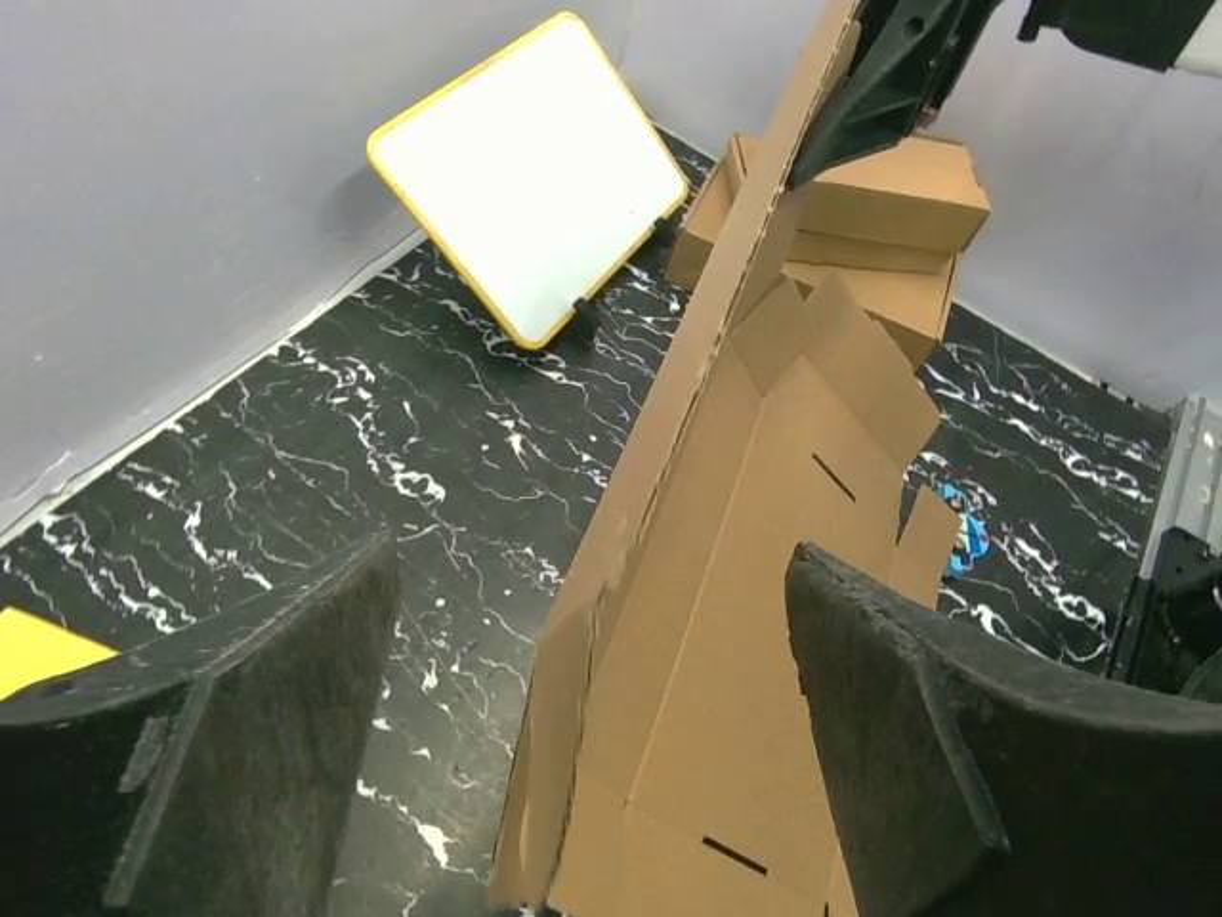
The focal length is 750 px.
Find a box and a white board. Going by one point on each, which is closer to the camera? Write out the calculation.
Box: pixel (663, 793), depth ~ 37.9 cm
White board: pixel (531, 167), depth ~ 65.9 cm
Comparison: 37.9 < 65.9
Answer: box
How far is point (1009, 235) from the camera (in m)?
0.769
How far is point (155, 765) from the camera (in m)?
0.071
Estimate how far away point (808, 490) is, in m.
0.502
